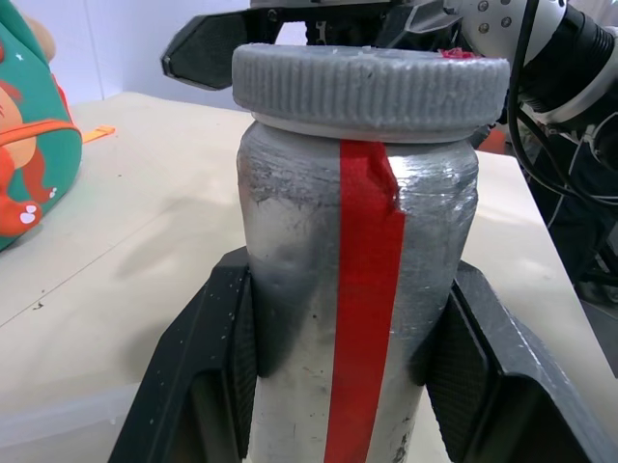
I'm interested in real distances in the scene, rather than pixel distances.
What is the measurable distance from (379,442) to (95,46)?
2.710ft

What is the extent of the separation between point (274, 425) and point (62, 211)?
1.262 ft

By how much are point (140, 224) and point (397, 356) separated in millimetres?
350

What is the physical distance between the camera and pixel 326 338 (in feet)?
0.220

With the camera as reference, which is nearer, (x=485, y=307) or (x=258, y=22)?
(x=485, y=307)

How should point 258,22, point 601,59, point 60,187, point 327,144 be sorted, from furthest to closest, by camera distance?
point 60,187
point 601,59
point 258,22
point 327,144

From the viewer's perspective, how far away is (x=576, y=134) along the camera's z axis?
25.2cm

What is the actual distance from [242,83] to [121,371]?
22.3 centimetres

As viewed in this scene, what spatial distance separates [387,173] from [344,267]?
0.054 feet

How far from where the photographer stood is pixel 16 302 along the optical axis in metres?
0.272

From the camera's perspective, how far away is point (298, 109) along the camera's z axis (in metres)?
0.058

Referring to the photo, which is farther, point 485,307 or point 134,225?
point 134,225

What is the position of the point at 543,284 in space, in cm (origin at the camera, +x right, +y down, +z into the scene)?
(20.3, 4.4, 32.7)

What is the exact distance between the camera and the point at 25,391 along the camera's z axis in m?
0.214

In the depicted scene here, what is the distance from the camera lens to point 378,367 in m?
0.069

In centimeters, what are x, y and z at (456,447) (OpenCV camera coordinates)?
(2.6, 3.8, 6.7)

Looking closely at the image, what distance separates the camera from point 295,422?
0.260 feet

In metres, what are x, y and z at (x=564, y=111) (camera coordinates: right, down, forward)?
(0.164, -0.079, 0.242)

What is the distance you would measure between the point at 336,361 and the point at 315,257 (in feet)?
0.069

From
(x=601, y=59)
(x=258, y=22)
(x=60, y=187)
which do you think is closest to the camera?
(x=258, y=22)

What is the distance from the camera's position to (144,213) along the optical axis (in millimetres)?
385

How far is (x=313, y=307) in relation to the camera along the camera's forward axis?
0.065m

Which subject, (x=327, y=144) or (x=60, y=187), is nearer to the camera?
(x=327, y=144)
